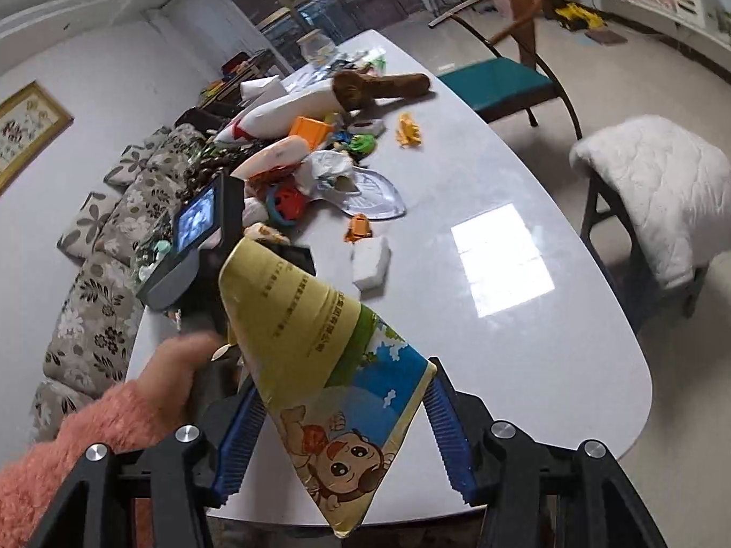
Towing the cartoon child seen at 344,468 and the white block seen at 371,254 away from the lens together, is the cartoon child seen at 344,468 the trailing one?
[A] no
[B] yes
B

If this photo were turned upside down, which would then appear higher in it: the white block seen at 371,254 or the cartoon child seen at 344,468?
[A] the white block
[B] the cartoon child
B

